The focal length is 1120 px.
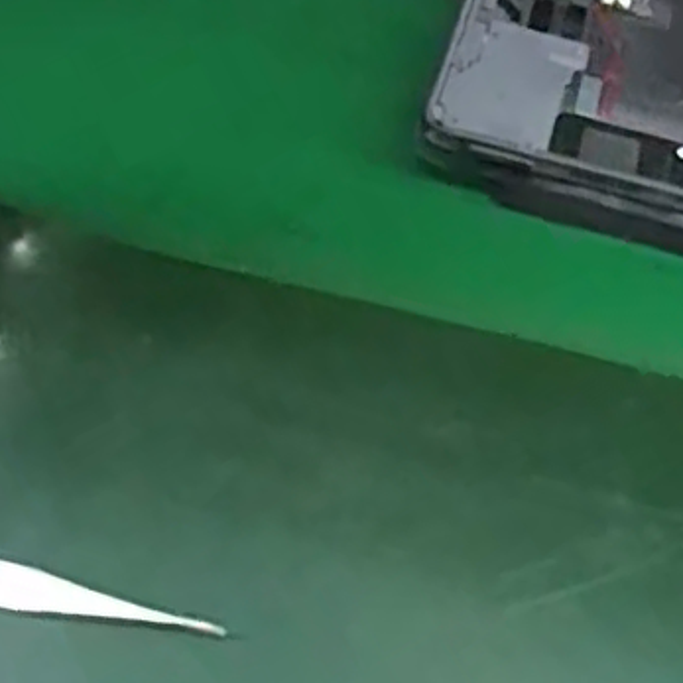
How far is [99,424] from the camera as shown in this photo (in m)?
0.286

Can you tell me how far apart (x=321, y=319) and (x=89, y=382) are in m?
0.060

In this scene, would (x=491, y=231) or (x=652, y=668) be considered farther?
(x=491, y=231)

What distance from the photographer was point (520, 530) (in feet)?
0.896

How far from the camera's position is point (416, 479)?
0.280m

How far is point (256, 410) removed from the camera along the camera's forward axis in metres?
0.287

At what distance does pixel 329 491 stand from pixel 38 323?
8.6 cm

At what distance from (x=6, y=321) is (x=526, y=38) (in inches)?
6.44

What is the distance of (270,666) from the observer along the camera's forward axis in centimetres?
26.0

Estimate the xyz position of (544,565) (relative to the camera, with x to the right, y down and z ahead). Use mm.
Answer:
(48, 52, 269)

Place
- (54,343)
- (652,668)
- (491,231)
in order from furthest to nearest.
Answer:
(491,231)
(54,343)
(652,668)

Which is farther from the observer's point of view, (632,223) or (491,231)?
(491,231)

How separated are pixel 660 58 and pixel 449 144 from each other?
0.074m

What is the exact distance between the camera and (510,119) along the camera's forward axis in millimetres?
301

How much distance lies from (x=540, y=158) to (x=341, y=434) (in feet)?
0.295

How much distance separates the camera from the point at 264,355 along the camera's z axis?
0.292 m

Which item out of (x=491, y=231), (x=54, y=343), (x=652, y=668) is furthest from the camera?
(x=491, y=231)

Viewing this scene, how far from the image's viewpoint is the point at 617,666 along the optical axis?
10.19 inches

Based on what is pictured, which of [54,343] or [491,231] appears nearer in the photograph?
[54,343]

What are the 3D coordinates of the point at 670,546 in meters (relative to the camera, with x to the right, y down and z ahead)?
(0.079, 0.049, 0.269)

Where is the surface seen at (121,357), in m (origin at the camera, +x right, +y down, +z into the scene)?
(-0.055, 0.003, 0.292)

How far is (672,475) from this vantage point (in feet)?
0.905

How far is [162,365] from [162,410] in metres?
0.012
